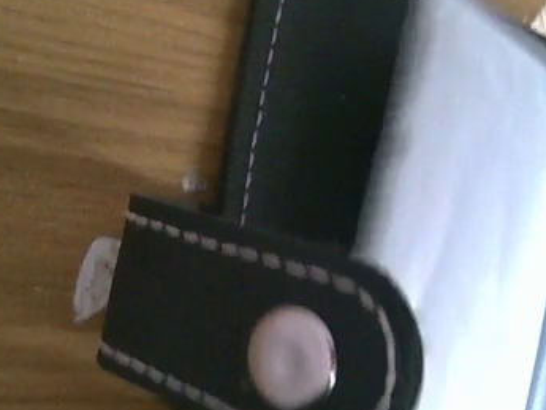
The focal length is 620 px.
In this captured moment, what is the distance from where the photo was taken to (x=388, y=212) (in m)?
0.10

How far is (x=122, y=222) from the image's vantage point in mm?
88

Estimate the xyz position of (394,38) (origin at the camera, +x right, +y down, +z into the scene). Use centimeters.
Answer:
(1.9, -2.6, 10.1)

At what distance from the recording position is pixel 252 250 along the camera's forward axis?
62 millimetres

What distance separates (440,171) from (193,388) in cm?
5.8

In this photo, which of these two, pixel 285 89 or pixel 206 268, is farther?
pixel 285 89

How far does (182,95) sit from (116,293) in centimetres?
3.2

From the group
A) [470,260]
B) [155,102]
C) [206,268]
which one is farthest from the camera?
[470,260]

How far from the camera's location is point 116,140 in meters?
0.09

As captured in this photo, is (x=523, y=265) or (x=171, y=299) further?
(x=523, y=265)

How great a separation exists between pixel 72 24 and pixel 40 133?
0.01 m

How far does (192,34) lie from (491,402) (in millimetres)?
85

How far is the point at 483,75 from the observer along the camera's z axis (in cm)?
10.5

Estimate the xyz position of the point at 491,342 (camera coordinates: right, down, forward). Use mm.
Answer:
(41, 26, 114)

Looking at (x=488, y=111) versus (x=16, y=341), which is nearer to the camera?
(x=16, y=341)

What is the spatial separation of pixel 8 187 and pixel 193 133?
0.088 ft

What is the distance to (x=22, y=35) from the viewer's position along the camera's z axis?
0.267ft

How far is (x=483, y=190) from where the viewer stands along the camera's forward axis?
0.11 m

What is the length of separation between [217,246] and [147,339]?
0.049 ft

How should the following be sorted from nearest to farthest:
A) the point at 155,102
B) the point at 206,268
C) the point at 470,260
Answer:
the point at 206,268, the point at 155,102, the point at 470,260

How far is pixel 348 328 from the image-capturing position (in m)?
0.06

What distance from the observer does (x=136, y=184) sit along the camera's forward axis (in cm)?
8.9

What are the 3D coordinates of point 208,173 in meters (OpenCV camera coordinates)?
(-0.010, -0.005, 0.094)
